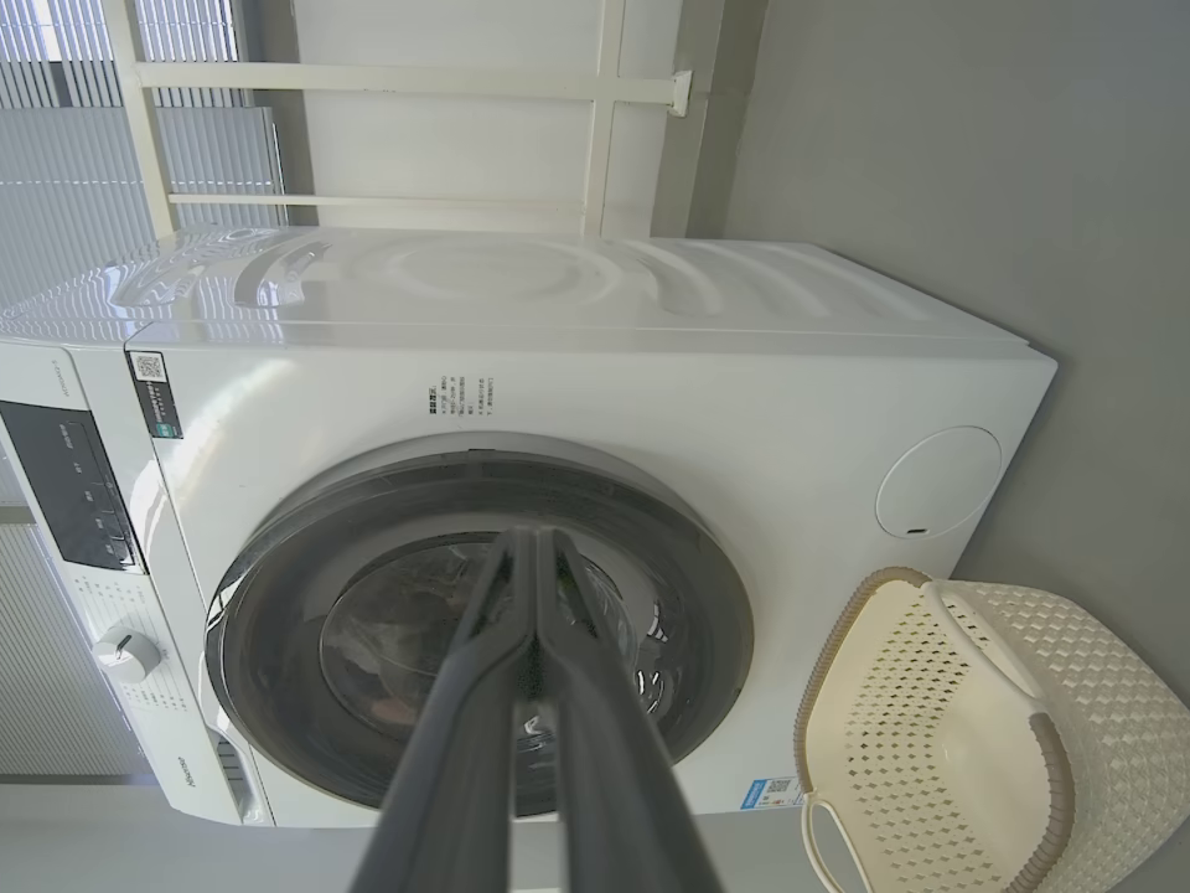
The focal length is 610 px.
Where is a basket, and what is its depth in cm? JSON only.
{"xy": [1004, 754], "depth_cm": 50.8}
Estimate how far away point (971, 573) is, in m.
0.510
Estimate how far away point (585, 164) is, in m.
1.044
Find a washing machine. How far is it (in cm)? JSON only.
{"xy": [294, 404], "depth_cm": 41.4}
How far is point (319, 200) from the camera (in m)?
1.031
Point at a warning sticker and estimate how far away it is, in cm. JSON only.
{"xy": [772, 791], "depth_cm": 68.8}
